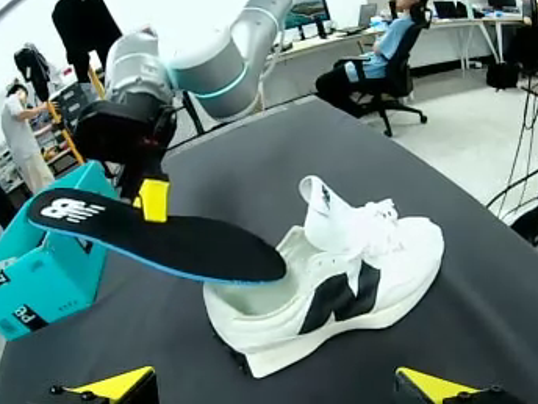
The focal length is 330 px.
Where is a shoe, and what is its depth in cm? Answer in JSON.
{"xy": [362, 263], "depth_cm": 33.9}
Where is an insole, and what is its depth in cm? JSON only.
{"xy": [208, 249], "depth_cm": 29.1}
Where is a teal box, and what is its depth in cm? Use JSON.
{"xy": [52, 279], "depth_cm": 49.2}
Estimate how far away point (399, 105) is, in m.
2.45
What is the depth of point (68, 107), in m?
2.29
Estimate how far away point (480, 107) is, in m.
2.35
